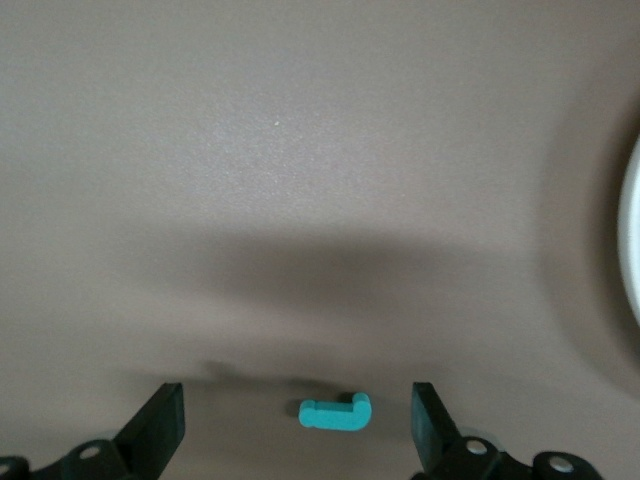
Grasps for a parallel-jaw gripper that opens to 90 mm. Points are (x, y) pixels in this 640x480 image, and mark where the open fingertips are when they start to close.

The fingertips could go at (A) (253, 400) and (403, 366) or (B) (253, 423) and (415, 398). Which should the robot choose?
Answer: B

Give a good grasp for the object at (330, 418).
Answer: [[263, 425], [406, 395]]

